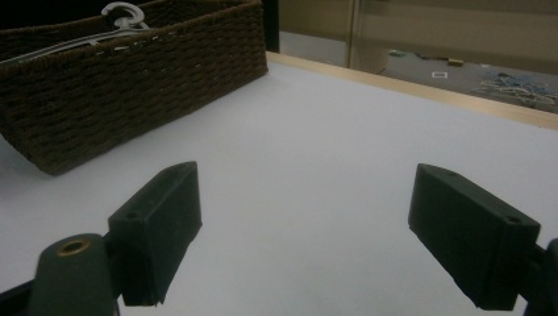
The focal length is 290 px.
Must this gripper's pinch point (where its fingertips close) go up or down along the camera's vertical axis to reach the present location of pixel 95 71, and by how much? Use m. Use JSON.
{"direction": "up", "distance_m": 0.106}

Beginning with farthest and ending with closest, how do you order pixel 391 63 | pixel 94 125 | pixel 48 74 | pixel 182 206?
pixel 391 63
pixel 94 125
pixel 48 74
pixel 182 206

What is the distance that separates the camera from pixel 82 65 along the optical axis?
0.999ft

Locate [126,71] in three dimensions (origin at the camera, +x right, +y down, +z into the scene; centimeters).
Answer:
(-18.1, -10.5, 34.0)

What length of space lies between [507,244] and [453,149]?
0.286 m

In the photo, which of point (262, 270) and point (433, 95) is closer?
point (262, 270)

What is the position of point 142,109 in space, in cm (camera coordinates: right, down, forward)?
(-17.5, -6.4, 36.9)

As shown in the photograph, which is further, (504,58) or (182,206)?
(504,58)

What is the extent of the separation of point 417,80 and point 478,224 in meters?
2.050

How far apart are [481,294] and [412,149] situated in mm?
271

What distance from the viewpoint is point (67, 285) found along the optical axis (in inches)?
2.02

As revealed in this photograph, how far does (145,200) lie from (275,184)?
0.218 meters

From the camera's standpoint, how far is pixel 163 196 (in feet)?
0.248

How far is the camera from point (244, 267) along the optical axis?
218 millimetres

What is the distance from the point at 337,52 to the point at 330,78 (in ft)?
6.136

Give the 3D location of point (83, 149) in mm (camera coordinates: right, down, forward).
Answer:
(-228, -12, 333)

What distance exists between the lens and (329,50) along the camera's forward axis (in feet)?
7.307

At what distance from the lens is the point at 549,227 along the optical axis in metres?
0.227

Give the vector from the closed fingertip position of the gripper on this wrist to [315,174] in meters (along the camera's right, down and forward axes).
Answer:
(0.030, 0.008, 0.184)

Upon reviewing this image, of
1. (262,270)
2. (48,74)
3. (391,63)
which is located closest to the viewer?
(262,270)

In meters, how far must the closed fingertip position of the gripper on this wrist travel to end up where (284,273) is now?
0.126

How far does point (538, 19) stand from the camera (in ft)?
3.550

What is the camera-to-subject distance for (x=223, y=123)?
1.288 ft

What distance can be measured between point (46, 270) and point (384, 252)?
0.706 ft

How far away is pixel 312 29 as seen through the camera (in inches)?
70.65

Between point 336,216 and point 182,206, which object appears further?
point 336,216

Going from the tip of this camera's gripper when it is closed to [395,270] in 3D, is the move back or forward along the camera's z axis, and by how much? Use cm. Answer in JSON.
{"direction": "forward", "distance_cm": 9.5}
